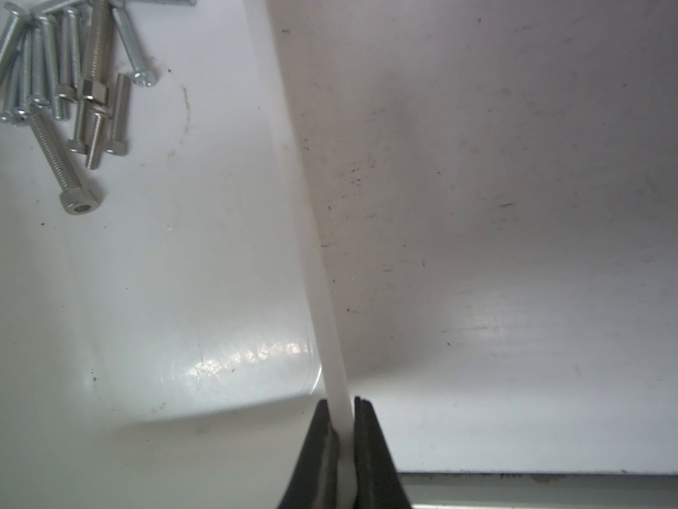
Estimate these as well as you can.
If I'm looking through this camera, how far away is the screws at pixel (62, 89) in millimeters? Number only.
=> 132
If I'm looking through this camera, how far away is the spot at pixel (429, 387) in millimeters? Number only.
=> 133
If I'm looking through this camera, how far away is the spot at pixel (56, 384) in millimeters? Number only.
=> 157
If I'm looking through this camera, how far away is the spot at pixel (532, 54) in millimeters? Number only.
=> 109
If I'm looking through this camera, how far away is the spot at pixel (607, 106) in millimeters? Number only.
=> 107
